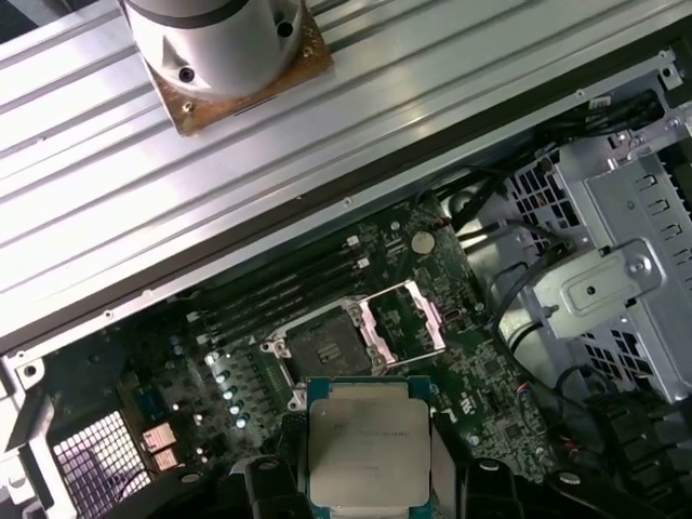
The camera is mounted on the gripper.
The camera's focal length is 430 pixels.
Range to the spot at <38, 344>? Answer in cm.
22.1 centimeters
how far away is the spot at <562, 437> from the camera in this shot
Answer in cm.
36.5 centimeters
How far is the spot at <45, 458> from me, looking through this camera? Answer in cm.
23.4 centimeters
